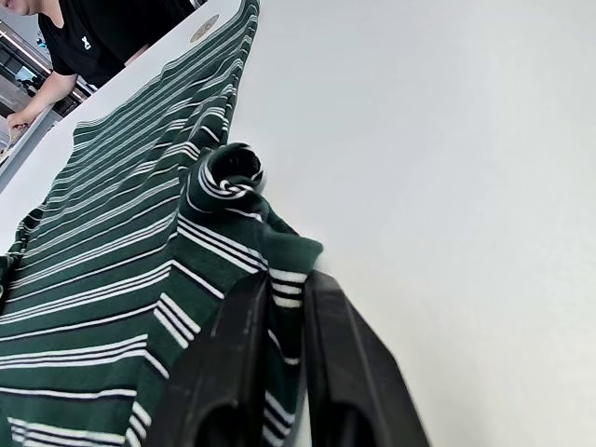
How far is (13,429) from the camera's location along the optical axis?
14.2 centimetres

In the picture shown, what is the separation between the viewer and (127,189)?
239mm

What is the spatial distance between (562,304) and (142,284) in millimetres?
170

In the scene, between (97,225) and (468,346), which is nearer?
(468,346)

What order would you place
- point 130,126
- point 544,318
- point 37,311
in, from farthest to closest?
1. point 130,126
2. point 37,311
3. point 544,318

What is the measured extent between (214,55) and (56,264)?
248 mm

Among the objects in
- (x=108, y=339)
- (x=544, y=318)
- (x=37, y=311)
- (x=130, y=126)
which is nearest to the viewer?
(x=544, y=318)

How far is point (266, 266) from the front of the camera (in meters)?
0.104

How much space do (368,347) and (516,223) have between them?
0.215ft

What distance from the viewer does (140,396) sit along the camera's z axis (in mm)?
116

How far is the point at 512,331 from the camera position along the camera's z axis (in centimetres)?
7.7

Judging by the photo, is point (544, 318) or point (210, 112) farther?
point (210, 112)

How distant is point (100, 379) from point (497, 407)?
0.160 metres

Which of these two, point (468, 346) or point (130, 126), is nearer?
point (468, 346)

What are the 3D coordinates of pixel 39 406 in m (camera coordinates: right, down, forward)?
(-0.133, 0.085, 0.144)

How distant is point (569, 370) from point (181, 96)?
34.6 centimetres

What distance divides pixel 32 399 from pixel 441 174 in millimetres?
230

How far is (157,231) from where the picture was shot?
0.173 meters

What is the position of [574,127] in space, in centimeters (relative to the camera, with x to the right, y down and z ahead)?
(9.4, -3.9, 9.4)

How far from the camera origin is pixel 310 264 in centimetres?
9.4

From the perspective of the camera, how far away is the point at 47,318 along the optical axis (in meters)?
0.188

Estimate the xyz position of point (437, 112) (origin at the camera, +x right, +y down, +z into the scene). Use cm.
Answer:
(6.1, -5.7, 12.3)

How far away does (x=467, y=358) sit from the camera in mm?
78
